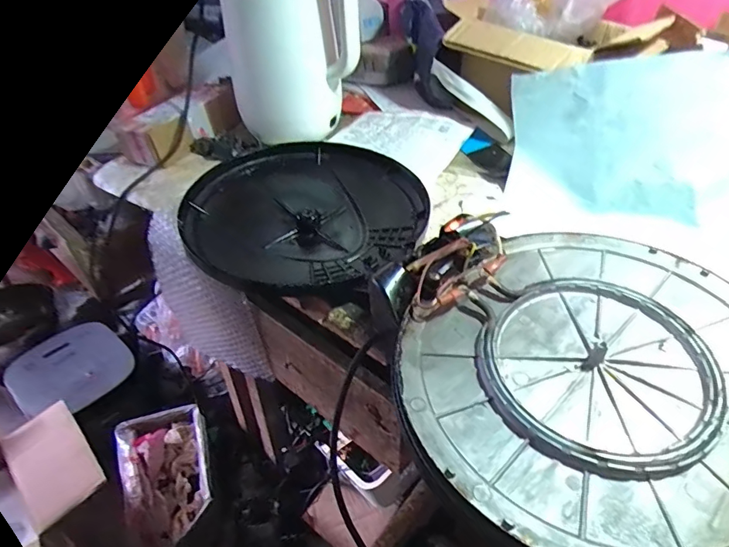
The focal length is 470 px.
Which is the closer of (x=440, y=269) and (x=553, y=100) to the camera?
(x=440, y=269)

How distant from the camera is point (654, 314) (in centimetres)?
35.8

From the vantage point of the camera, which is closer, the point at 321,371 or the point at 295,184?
the point at 321,371

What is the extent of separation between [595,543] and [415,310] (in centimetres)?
19.1

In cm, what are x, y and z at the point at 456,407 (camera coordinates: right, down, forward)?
(6.3, 9.1, 32.1)

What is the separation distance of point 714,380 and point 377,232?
334 millimetres

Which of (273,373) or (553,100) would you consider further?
(273,373)

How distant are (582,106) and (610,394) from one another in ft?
1.22

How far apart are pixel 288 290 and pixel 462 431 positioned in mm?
221

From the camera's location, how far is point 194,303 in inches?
23.98

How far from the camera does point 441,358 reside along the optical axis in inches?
13.79

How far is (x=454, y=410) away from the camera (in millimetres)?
320

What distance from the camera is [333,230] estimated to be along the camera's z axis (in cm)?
56.6

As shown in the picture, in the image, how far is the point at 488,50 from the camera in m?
0.67

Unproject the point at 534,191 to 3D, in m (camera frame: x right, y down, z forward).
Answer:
(0.217, -0.104, 0.603)

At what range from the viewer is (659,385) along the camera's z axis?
1.054 feet

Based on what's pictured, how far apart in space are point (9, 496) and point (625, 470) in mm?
917

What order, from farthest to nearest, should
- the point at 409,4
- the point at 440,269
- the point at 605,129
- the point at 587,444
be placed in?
the point at 409,4, the point at 605,129, the point at 440,269, the point at 587,444

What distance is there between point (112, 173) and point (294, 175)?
25.2cm

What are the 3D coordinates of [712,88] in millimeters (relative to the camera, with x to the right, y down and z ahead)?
(346, -184, 471)

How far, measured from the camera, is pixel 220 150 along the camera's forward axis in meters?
0.69

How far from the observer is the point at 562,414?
0.31 meters

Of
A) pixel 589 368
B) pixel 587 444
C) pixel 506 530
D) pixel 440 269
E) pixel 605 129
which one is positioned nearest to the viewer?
pixel 506 530
